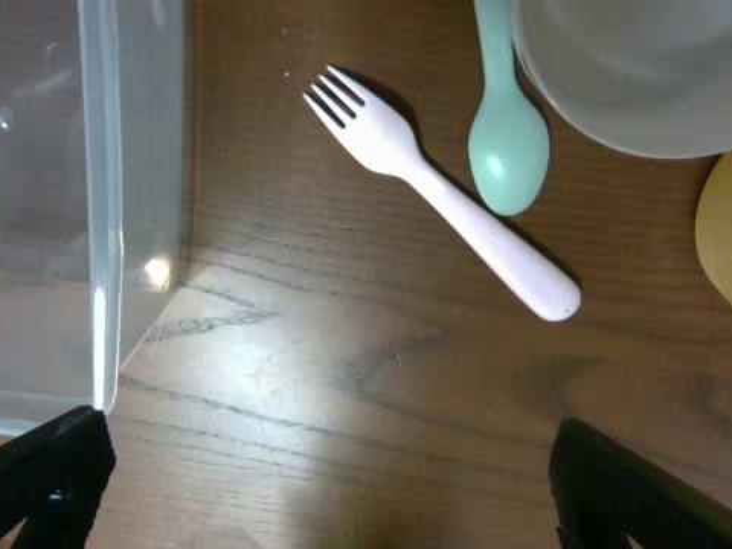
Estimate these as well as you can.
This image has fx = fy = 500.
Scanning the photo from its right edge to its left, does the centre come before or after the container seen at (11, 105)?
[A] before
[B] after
[A]
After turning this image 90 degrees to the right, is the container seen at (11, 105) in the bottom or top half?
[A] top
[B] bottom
[A]
